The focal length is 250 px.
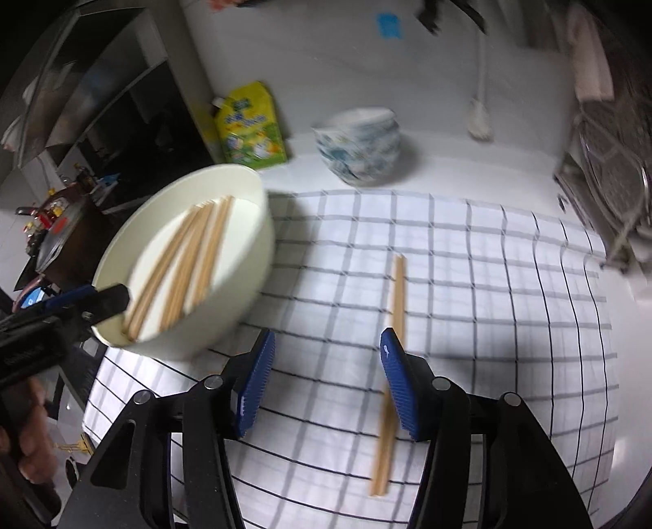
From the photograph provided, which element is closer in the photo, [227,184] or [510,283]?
[510,283]

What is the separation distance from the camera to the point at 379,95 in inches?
12.75

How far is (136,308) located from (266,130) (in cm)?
37.0

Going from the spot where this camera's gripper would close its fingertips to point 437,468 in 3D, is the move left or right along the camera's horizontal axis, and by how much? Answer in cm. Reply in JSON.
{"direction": "right", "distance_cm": 2.6}

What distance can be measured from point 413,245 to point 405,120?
245mm

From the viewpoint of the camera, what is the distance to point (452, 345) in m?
0.20

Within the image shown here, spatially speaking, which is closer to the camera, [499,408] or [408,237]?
[499,408]

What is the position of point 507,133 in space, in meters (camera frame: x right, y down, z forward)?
(0.314, -0.250, 0.296)

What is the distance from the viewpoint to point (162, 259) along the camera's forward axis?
31.2cm

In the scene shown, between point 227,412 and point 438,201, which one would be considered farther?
point 438,201

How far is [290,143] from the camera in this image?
428mm

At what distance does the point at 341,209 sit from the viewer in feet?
1.02

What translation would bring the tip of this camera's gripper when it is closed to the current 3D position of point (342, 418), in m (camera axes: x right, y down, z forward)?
(0.012, 0.081, 0.057)

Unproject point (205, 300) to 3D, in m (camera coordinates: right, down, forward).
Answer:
(-0.097, 0.018, 0.183)

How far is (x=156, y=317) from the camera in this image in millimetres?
252

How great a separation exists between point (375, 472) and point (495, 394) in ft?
0.40

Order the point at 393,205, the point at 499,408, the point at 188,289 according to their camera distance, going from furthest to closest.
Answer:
the point at 393,205
the point at 188,289
the point at 499,408

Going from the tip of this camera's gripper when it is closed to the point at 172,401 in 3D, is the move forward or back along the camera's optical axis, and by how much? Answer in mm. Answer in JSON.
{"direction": "back", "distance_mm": 62}

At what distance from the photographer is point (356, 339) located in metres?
0.23

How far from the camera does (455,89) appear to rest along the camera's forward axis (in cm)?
27.3

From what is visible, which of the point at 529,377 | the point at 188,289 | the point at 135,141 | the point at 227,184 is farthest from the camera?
the point at 135,141

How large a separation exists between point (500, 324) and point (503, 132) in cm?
34.0

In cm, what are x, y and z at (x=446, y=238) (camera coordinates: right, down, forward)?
(13.9, -4.6, 26.8)

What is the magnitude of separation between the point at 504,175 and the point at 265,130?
0.43 meters

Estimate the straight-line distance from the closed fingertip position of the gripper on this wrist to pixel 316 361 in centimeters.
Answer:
10.0

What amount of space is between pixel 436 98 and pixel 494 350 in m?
0.37

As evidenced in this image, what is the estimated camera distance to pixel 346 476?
0.508ft
